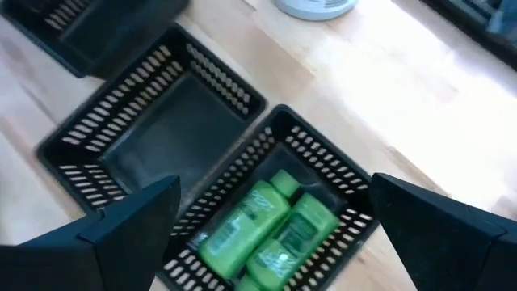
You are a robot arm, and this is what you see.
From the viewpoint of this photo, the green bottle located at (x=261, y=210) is 0.211 metres away.
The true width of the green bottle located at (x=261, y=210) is 0.033 metres.
